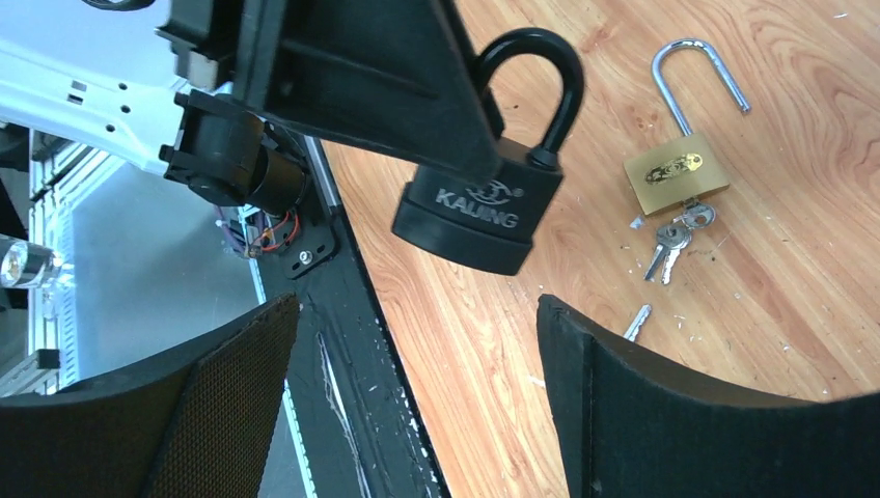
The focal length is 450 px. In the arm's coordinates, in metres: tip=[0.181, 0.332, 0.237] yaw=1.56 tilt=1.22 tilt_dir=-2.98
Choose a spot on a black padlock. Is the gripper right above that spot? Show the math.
Black padlock: pixel (471, 223)
Spot straight below the gripper: (552, 353)
Gap right in the picture ≈ 0.014 m (measured in the arm's xy plane; from this camera angle, the point appears left of the landing spot)
Gap up in the picture ≈ 0.033 m
Picture right, in the arm's axes = (cos(yaw), sin(yaw)) = (cos(1.56), sin(1.56)) = (0.011, 1.000)
Picture up, in the arm's axes = (-sin(yaw), cos(yaw)) = (-1.000, 0.011)
Move = gap right × picture right + gap up × picture up = 0.014 × (0.011, 1.000) + 0.033 × (-1.000, 0.011) = (-0.033, 0.014) m
New position = tip + move = (0.181, 0.332) + (-0.033, 0.014) = (0.148, 0.346) m
Distance to move = √((-0.033)² + 0.014²) = 0.036 m
Lined up (within 0.02 m)? 0.036 ≥ 0.02, so no
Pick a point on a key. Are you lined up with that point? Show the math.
Key: pixel (674, 233)
Spot straight below the gripper: (552, 353)
Gap right in the picture ≈ 0.095 m
Gap up in the picture ≈ 0.079 m
Picture right, in the arm's axes = (cos(yaw), sin(yaw)) = (cos(1.56), sin(1.56)) = (0.011, 1.000)
Picture up, in the arm's axes = (-sin(yaw), cos(yaw)) = (-1.000, 0.011)
Move = gap right × picture right + gap up × picture up = 0.095 × (0.011, 1.000) + 0.079 × (-1.000, 0.011) = (-0.078, 0.096) m
New position = tip + move = (0.181, 0.332) + (-0.078, 0.096) = (0.103, 0.428) m
Distance to move = √((-0.078)² + 0.096²) = 0.124 m
Lined up (within 0.02 m)? 0.124 ≥ 0.02, so no
